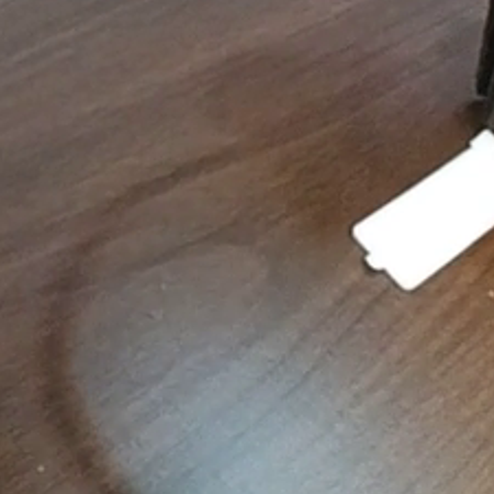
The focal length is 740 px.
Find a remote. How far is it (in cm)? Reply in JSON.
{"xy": [446, 209], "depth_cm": 20.8}
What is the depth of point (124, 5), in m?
0.255
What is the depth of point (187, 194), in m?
0.207
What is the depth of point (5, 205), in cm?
20.1
